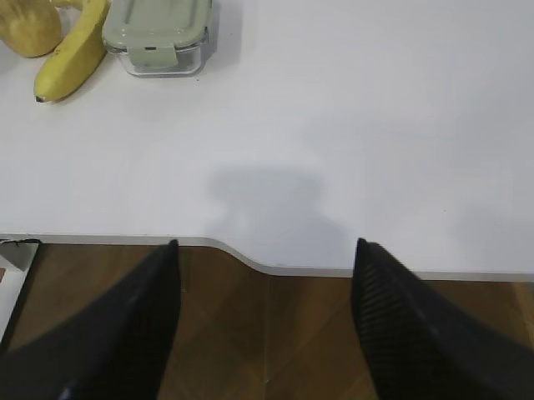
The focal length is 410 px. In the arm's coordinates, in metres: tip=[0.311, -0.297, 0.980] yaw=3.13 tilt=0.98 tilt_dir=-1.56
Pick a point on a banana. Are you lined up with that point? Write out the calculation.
Banana: pixel (78, 54)
Where the gripper would land if it went straight down: (267, 366)
Gap right in the image ≈ -0.191 m
Gap up in the image ≈ 0.301 m
Image right, in the arm's axes = (cos(yaw), sin(yaw)) = (cos(3.13), sin(3.13)) = (-1.000, 0.012)
Image up, in the arm's axes = (-sin(yaw), cos(yaw)) = (-0.012, -1.000)
Move = gap right · image right + gap up · image up = -0.191 · (-1.000, 0.012) + 0.301 · (-0.012, -1.000) = (0.187, -0.303) m
Goal = tip + move = (0.311, -0.297) + (0.187, -0.303) = (0.498, -0.600) m
Distance to move = √(0.187² + (-0.303)²) = 0.356 m
Lined up (within 0.02 m)? 0.356 ≥ 0.02, so no
